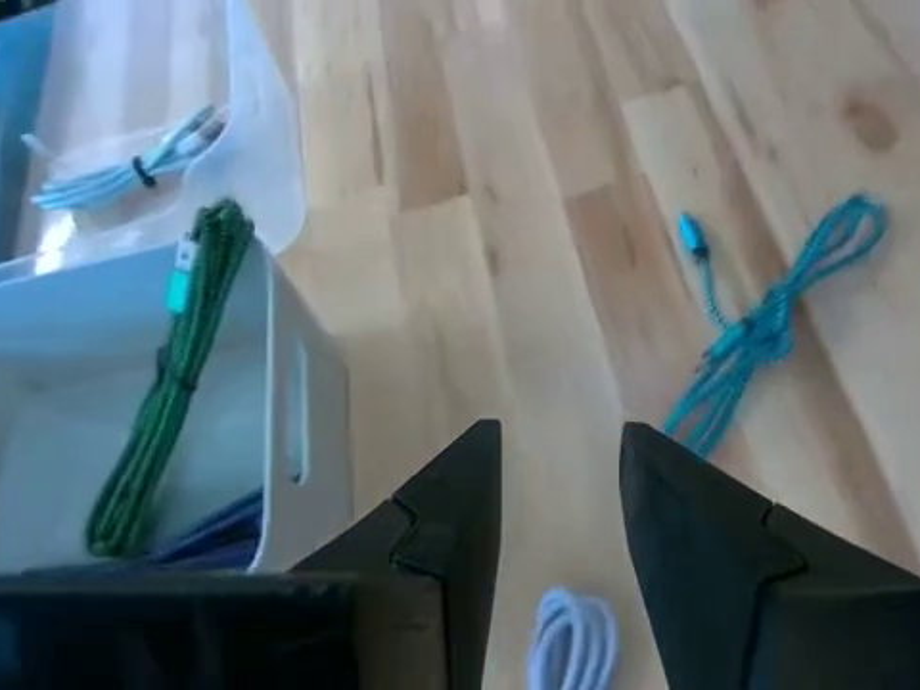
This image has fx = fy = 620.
Question: Robot self-check: advance 10 inches in gripper direction; still short of the white bin near (27, 351)?
Answer: no

Question: Tell me the sideways offset of the white bin near (27, 351) relative to the end effector.
Answer: left 9.2 inches

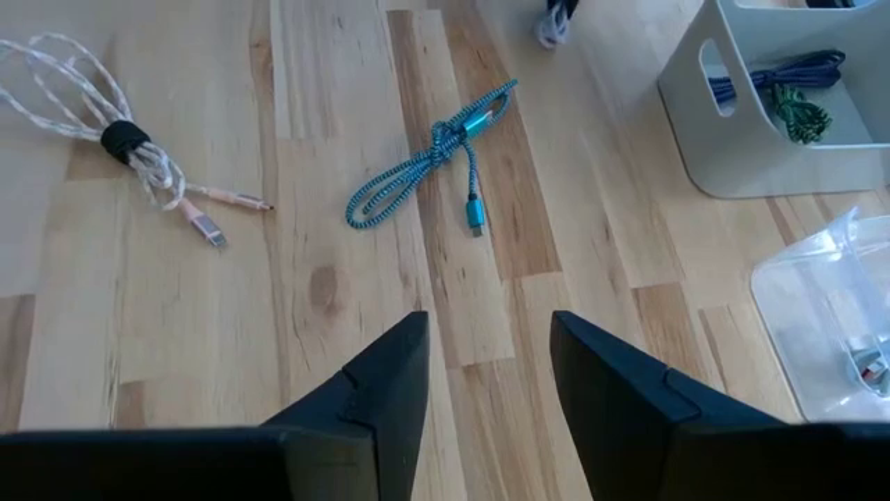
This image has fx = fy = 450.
Question: Robot self-check: advance 16 inches in gripper direction; still short of the white bin near (746, 162)?
Answer: no

Question: Tell me the sideways offset of the white bin near (746, 162) relative to the end effector.
Answer: right 7.1 inches

